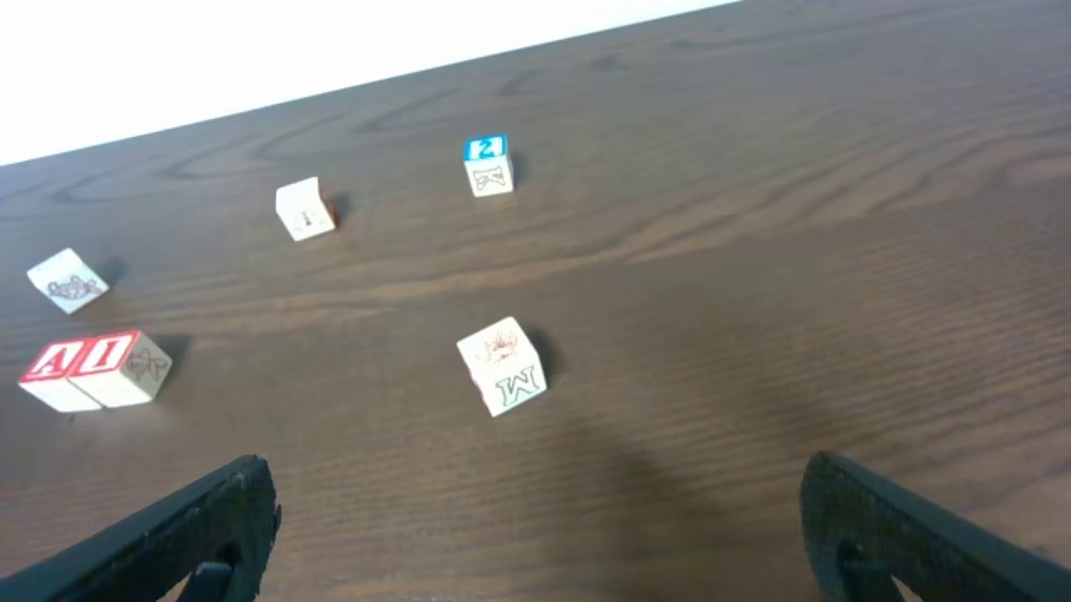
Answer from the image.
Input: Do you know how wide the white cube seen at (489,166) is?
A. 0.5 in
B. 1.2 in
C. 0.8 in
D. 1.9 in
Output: B
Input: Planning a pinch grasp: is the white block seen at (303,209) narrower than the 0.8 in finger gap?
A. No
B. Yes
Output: A
